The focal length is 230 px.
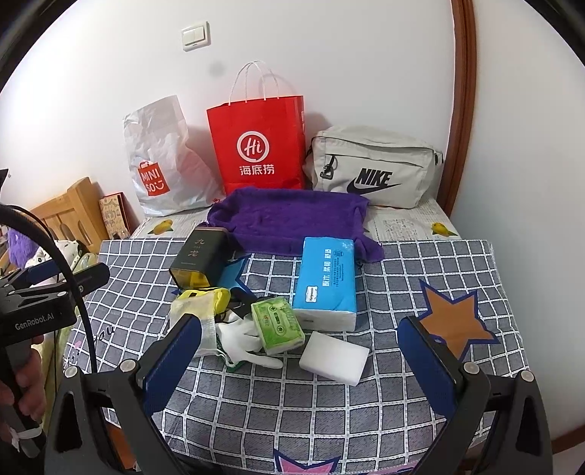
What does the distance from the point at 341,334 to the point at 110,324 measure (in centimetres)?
43.4

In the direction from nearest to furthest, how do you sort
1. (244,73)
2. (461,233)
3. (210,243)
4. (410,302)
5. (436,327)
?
(436,327), (410,302), (210,243), (244,73), (461,233)

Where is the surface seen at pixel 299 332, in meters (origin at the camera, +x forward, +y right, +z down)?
(0.280, 0.008, 0.120)

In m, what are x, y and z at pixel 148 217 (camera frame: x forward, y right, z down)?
(0.640, -0.457, -0.068)

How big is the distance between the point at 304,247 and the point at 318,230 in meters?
0.126

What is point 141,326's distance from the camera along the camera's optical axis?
33.5 centimetres

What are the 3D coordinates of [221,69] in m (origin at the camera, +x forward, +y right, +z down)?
(0.544, -0.212, -0.502)

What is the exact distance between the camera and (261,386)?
10.46 inches

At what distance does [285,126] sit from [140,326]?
523mm

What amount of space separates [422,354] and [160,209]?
2.307ft

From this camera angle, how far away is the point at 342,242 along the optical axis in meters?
0.397

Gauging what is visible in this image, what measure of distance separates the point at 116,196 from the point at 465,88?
4.408 ft

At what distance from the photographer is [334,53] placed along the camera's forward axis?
501 mm

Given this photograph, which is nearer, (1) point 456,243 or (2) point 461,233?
(1) point 456,243

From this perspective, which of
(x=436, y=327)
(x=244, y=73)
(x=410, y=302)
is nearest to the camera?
(x=436, y=327)

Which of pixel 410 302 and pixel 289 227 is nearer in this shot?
pixel 410 302

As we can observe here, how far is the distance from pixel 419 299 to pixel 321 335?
197 millimetres

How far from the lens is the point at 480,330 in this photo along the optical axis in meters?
0.275

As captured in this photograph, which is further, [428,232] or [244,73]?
[244,73]

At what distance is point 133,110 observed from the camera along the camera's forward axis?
0.605 meters

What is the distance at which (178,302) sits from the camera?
34.8 centimetres

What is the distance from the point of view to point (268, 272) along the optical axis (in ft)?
1.427

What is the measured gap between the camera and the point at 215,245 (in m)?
0.414
